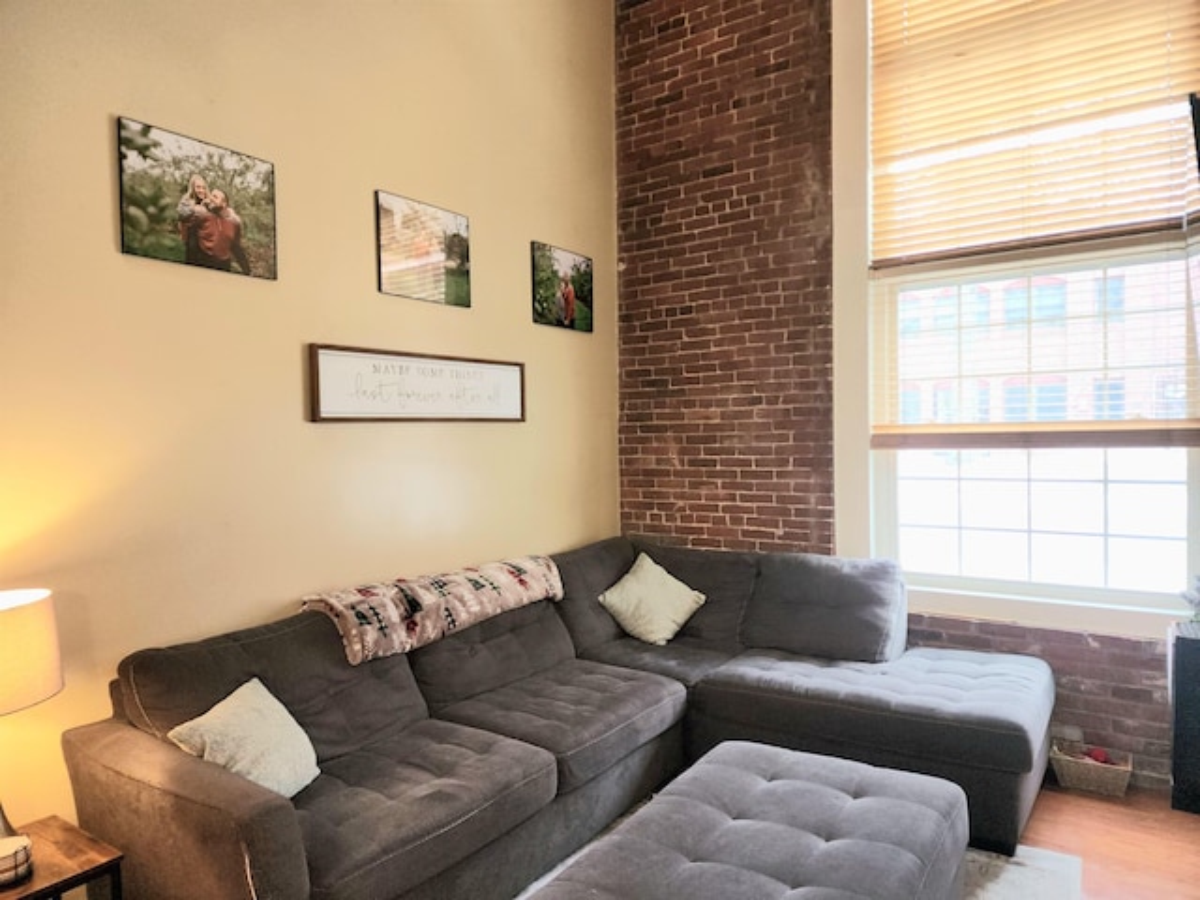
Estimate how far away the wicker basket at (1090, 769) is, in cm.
317.0
